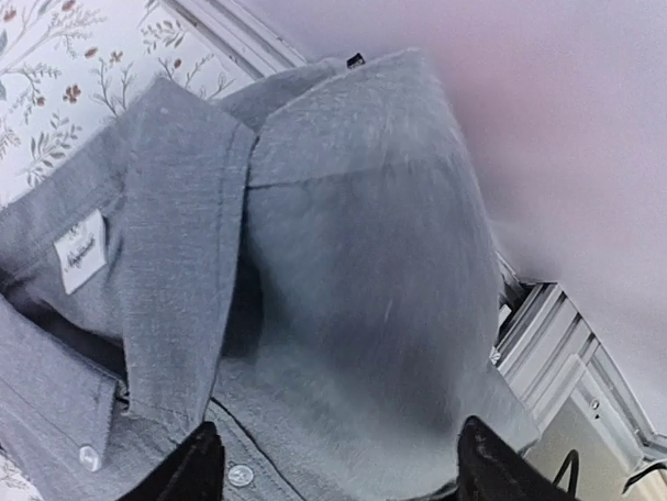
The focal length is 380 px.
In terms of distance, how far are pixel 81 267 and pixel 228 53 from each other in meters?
0.202

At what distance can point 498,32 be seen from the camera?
0.146m

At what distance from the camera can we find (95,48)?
0.233 meters

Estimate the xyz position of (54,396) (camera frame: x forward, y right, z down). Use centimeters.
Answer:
(11.5, -11.3, 5.9)

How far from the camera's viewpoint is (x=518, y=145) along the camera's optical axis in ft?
0.650

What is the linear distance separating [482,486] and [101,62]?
1.123 ft

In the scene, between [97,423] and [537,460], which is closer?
[97,423]

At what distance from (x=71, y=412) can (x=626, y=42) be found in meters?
0.266

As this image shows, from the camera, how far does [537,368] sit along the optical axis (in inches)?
10.87

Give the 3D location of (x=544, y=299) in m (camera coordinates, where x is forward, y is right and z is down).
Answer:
(0.286, 0.181, 0.042)

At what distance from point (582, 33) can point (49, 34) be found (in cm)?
38.3

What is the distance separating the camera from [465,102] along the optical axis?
20.3 centimetres

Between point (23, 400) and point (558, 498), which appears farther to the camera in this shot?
point (23, 400)

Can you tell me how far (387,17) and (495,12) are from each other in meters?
0.070

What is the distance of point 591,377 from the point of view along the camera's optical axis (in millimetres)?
286

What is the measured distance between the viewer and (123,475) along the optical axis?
0.129m

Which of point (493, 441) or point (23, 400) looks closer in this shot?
point (493, 441)

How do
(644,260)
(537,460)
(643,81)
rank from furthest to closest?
(537,460)
(644,260)
(643,81)

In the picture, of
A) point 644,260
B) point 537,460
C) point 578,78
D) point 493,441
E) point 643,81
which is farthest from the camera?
point 537,460

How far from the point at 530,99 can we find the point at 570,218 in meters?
0.090

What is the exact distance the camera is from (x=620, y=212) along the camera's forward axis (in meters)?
0.172

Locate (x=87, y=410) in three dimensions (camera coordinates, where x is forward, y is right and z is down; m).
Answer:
(0.116, -0.096, 0.062)

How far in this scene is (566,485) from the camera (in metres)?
0.272
